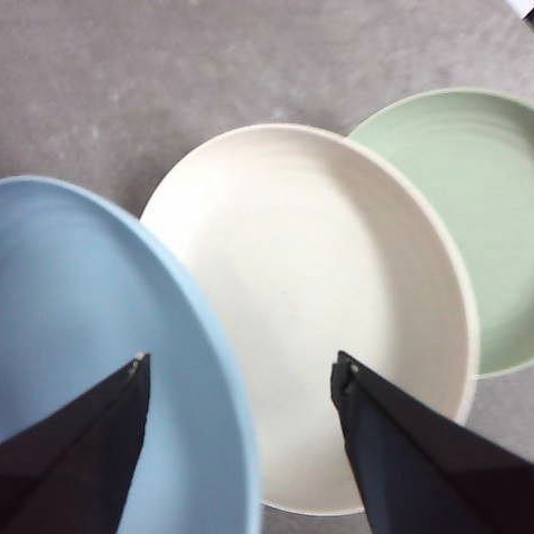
Measured from the fingertips, the pale green plate seen at (x=500, y=167) is 294 millimeters away.
Relative to the jaws, the side-to-side position of the blue plate seen at (x=46, y=286) is 84 millimeters to the left.
Projected onto the approach axis, the distance from the fingertips to the blue plate seen at (x=46, y=286) comes to 85 millimeters.
